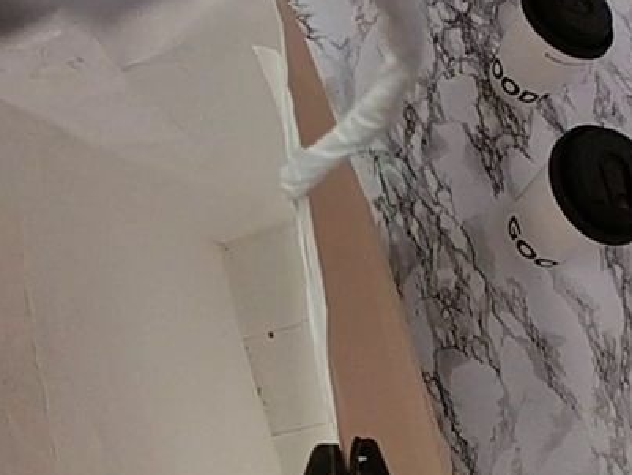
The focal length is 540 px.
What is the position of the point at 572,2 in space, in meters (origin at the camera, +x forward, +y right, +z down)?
(0.378, 0.209, -0.188)

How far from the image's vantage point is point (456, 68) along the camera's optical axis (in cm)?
48.6

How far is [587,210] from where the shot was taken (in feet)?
1.046

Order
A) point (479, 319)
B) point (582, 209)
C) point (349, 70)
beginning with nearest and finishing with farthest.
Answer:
point (582, 209) → point (479, 319) → point (349, 70)

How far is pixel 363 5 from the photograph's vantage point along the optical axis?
496 mm

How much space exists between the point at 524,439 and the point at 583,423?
2.30 inches

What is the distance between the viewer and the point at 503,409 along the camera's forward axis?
0.386 metres

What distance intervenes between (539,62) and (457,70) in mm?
95

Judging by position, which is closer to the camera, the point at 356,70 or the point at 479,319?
the point at 479,319

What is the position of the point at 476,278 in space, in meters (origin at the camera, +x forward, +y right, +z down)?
(0.419, 0.127, 0.034)

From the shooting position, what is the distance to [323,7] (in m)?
0.488

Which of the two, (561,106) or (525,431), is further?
(561,106)

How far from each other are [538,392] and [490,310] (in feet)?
0.254

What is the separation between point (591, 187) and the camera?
0.319 metres

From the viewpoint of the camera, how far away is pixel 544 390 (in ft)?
1.295

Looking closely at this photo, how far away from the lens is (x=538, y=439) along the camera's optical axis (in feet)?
1.251

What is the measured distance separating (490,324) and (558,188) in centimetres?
12.8

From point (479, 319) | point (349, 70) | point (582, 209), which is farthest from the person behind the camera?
point (349, 70)

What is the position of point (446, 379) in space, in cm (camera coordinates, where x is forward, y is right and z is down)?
(38.8, 9.6, 10.6)

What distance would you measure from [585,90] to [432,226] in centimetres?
24.9

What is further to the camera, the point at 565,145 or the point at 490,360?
the point at 490,360

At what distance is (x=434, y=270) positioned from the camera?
41.6 cm

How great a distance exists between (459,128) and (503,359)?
203mm
